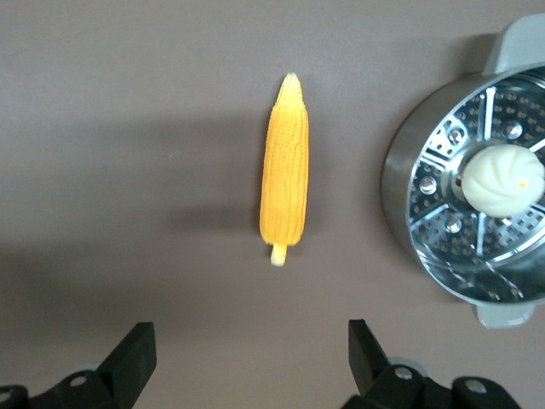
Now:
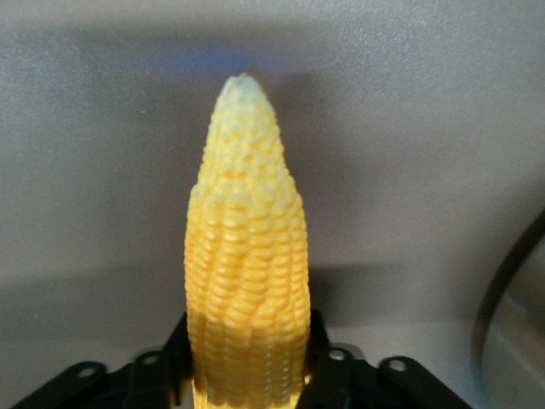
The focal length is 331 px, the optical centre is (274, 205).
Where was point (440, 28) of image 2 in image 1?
[354, 59]
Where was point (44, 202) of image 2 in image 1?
[213, 117]
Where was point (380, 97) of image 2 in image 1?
[336, 81]
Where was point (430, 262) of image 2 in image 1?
[359, 146]
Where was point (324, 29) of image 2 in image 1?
[317, 58]
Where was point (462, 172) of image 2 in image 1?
[367, 109]
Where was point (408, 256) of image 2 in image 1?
[350, 143]
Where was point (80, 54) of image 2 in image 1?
[237, 64]
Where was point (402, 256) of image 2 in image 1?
[347, 143]
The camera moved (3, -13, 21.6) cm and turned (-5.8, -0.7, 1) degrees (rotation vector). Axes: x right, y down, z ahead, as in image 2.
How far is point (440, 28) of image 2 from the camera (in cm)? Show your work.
In image 1: (354, 59)
Lens distortion: small
Corrected for the turn = (354, 59) rotated by (5.8, 0.7, -1) degrees = (360, 15)
Parallax in x = 360 - 440 = -80 px
Pixels from centre = 360 - 274 = 86 px
Depth = (focal length × move right - pixels from centre × move ahead) / parallax = (331 × 3 - 86 × 21.6) / (-80) = (993 - 1857.6) / (-80) = -864.6 / (-80) = 10.8 cm
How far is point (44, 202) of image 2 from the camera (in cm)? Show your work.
In image 1: (213, 117)
Lens distortion: small
Corrected for the turn = (213, 117) rotated by (5.8, 0.7, -1) degrees = (213, 81)
Parallax in x = 213 - 44 = 169 px
Pixels from centre = 213 - 274 = -61 px
Depth = (focal length × move right - pixels from centre × move ahead) / parallax = (331 × 3 - (-61) × 21.6) / 169 = (993 - (-1317.6)) / 169 = 2310.6 / 169 = 13.7 cm
